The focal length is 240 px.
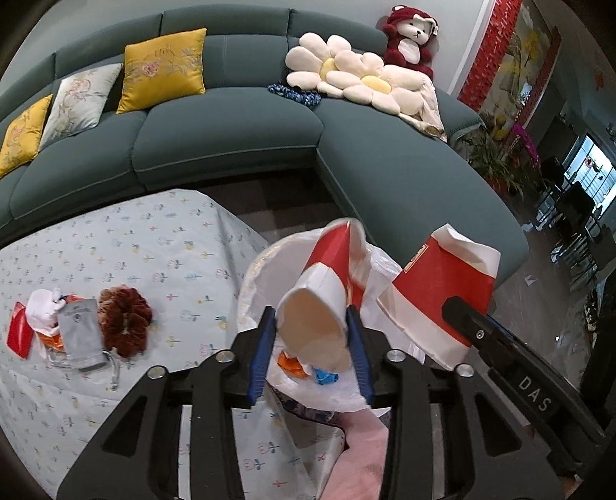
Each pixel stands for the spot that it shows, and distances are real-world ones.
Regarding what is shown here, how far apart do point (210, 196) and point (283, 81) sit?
714mm

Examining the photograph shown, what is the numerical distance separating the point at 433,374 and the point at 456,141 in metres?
1.411

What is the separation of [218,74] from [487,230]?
1317 millimetres

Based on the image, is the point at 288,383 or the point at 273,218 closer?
the point at 288,383

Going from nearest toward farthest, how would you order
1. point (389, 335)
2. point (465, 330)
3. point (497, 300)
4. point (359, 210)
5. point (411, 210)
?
point (465, 330)
point (389, 335)
point (411, 210)
point (359, 210)
point (497, 300)

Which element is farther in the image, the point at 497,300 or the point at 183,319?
the point at 497,300

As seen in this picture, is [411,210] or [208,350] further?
[411,210]

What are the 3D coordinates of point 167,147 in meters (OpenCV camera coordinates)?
(-0.457, -0.328, 0.614)

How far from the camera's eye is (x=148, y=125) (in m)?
0.631

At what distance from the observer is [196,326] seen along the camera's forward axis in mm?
262

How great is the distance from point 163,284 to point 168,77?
37.59 inches

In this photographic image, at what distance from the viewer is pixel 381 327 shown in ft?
1.226

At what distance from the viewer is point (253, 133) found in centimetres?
72.2

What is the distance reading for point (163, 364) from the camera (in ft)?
0.731

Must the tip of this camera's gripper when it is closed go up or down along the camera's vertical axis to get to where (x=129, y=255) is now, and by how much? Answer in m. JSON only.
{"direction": "up", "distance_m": 0.025}

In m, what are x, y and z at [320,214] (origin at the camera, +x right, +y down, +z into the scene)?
(0.054, -0.158, 1.068)

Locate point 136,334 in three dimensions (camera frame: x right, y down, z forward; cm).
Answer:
(-20.7, 10.3, 21.6)

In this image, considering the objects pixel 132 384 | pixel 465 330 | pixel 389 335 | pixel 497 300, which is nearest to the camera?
pixel 465 330

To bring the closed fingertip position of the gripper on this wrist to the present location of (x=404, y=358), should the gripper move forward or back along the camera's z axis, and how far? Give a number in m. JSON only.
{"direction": "back", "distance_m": 0.058}

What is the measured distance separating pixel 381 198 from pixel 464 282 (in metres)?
0.494

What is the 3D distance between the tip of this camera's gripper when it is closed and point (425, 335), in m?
0.095

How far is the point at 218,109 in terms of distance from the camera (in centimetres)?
71.8

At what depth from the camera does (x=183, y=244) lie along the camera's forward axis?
329 mm

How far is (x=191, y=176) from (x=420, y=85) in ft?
3.960

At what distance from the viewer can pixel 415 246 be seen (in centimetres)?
52.6

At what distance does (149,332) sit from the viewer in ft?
0.787

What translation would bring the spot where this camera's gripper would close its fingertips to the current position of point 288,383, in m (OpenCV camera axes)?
(-0.021, 0.105, 0.088)
